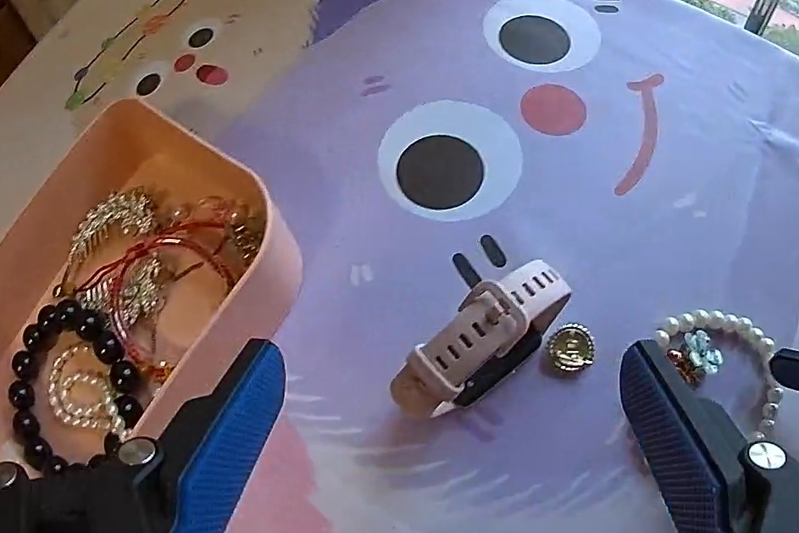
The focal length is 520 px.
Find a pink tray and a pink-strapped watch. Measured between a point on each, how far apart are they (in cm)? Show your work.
Pink tray: at (131, 144), depth ≈ 23.6 cm
Pink-strapped watch: at (498, 312), depth ≈ 15.0 cm
Difference across the image ≈ 19.1 cm
Depth difference = 23.6 - 15.0 = 8.6 cm
Distance = sqrt(difference across the image^2 + depth difference^2) = sqrt(19.1^2 + 8.6^2) = 20.9 cm
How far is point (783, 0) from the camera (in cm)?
39.2
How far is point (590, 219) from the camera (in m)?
0.23
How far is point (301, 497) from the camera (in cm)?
17.7
